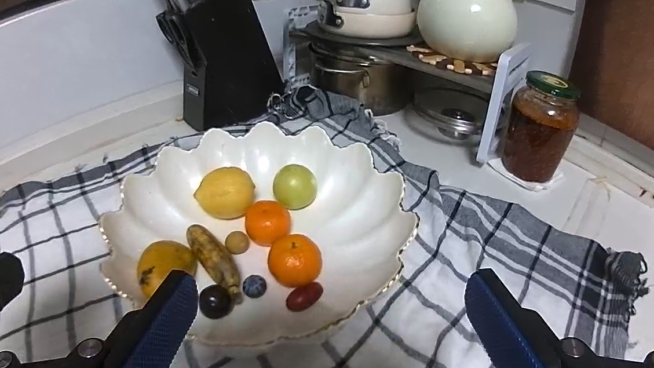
Q: Is the small round fruit near (295, 182) narrow enough to fit between gripper fingers opened all the way to 74mm? Answer in JSON.
A: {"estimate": true}
Q: Express, in the camera's frame, the shift needed to bring the small round fruit near (295, 182) to the location of the scalloped white bowl near (355, 221): left/right, up/down, forward/back. Answer in millimeters. Positive means right and up and forward. Answer in JSON.
A: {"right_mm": 63, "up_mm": -40, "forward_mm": -8}
